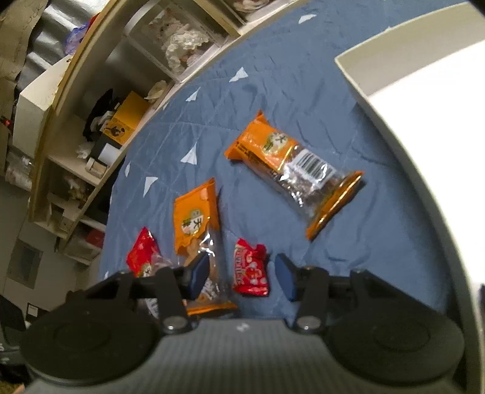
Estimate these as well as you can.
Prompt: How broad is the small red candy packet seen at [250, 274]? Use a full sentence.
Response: Width-wise, the small red candy packet seen at [250, 274] comes in at 24 millimeters.

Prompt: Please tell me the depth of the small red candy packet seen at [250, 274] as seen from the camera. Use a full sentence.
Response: The distance from the camera to the small red candy packet seen at [250, 274] is 166 millimeters.

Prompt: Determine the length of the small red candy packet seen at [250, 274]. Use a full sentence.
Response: The estimate for the length of the small red candy packet seen at [250, 274] is 37 millimeters.

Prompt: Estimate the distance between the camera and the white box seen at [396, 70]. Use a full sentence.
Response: The distance between the lens and the white box seen at [396, 70] is 140 millimeters.

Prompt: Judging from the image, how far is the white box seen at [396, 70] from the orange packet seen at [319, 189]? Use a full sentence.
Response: A string stretched from the white box seen at [396, 70] to the orange packet seen at [319, 189] would measure 142 millimeters.

